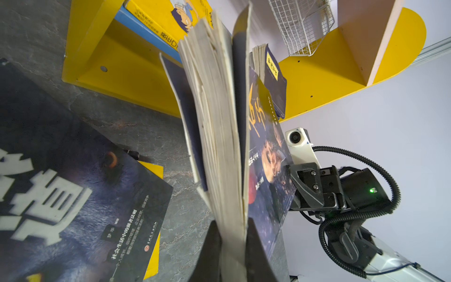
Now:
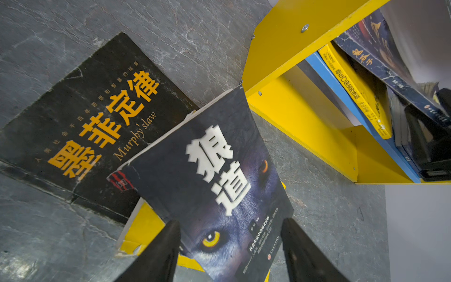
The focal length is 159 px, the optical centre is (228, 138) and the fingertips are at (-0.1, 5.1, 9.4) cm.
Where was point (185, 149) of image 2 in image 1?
out of view
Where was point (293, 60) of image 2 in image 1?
[101, 19]
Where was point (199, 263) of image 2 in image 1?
out of view
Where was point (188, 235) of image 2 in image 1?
out of view
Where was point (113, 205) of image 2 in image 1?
out of view
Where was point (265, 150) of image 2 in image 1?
[103, 140]
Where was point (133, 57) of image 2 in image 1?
out of view
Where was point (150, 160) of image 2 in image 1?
out of view
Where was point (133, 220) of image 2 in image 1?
out of view
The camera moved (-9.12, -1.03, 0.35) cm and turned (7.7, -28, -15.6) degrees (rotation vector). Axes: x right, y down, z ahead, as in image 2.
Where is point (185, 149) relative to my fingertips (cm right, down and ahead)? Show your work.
In image 1: out of view, so can't triangulate
Depth by eye ~ 15.1 cm
Right of the camera = (x - centre x) * depth / focal length = (185 - 228) * 15.1 / 159 = -4.1 cm
Down from the camera = (y - centre y) * depth / focal length = (149 - 138) * 15.1 / 159 = 1.0 cm
From the fingertips = (right, down, depth) - fingertips = (-4.1, 1.0, 15.1) - (-0.1, 5.1, 9.4) = (-4.0, -4.1, 5.7) cm
Would the fingertips close on that exact spot? no
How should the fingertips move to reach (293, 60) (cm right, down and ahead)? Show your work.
In image 1: (101, 19)
Lens distortion: small
Without the rotation = (101, 19) rotated by (-7.7, 28, 15.6) degrees = (226, 52)
Disparity in x = 226 - 293 = -67 px
Pixels from centre = 226 - 228 = -2 px
Depth = (focal length * move right - pixels from centre * move ahead) / disparity = (159 * (-9.12) - (-2) * 0.35) / (-67) = (-1450.08 - (-0.7)) / (-67) = -1449.38 / (-67) = 21.6 cm
Right of the camera ~ 8.8 cm
Down from the camera ~ -10.0 cm
From the fingertips = (right, down, depth) - fingertips = (8.8, -10.0, 21.6) - (-0.1, 5.1, 9.4) = (8.9, -15.1, 12.2) cm
Would the fingertips close on that exact spot? no
